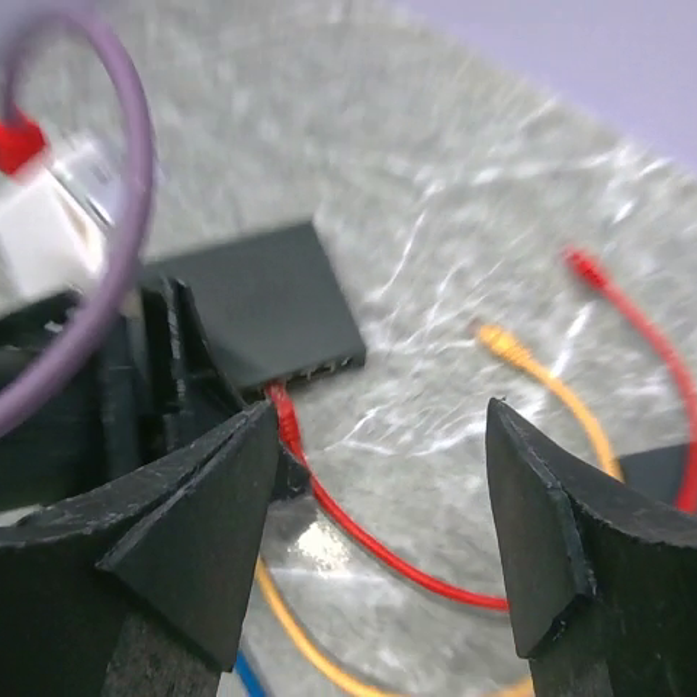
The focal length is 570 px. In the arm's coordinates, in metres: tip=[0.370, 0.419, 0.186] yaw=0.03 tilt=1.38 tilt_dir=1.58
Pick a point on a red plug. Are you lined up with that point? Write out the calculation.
Red plug: at (12, 145)
Spot straight below the gripper: (363, 536)
Offset right in the picture ≈ -0.139 m
Offset up in the picture ≈ 0.109 m
Picture right, in the arm's axes = (cos(yaw), sin(yaw)) = (cos(0.03), sin(0.03)) = (1.000, 0.030)
Picture up, in the arm's axes = (-sin(yaw), cos(yaw)) = (-0.030, 1.000)
Move = offset right × picture right + offset up × picture up = -0.139 × (1.000, 0.030) + 0.109 × (-0.030, 1.000) = (-0.142, 0.105) m
Target = tip + move = (0.370, 0.419) + (-0.142, 0.105) = (0.228, 0.524) m
Distance to move = √((-0.142)² + 0.105²) = 0.177 m
Lined up (within 0.02 m)? 0.177 ≥ 0.02, so no
